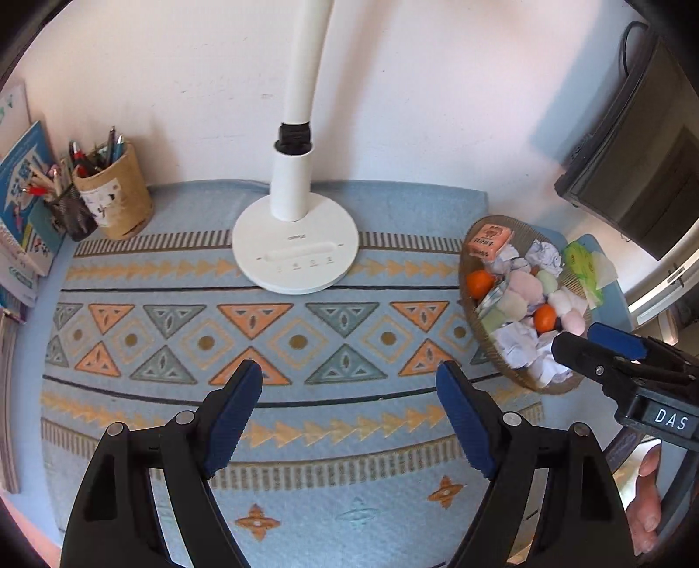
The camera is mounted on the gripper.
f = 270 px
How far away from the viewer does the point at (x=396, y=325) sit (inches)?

The depth is 12.0 inches.

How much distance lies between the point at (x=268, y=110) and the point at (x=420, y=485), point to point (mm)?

Approximately 452 millimetres.

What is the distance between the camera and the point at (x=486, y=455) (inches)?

Estimated at 2.4 inches.

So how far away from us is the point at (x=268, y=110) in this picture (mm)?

255 millimetres, roughly.

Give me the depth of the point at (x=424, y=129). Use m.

Around 0.298 metres.

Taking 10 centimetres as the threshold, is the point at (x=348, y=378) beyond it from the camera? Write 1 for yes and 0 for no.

1

